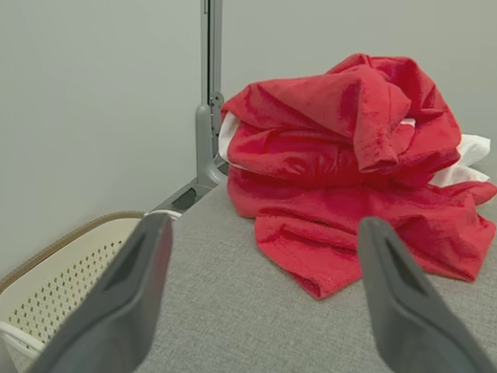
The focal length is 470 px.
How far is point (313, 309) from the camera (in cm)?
31.9
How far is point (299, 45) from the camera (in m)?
0.975
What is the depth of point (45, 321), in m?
0.686
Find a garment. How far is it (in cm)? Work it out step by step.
Location: (329, 161)
Endpoints: (227, 189), (457, 162)
Size in the image = sqrt((457 - 227)^2 + (189 - 162)^2) = 232 px
Real size ≈ 19.8 cm
Distance from the camera = focal length * real size / size in the image = 470 * 19.8 / 232 = 40.1 cm
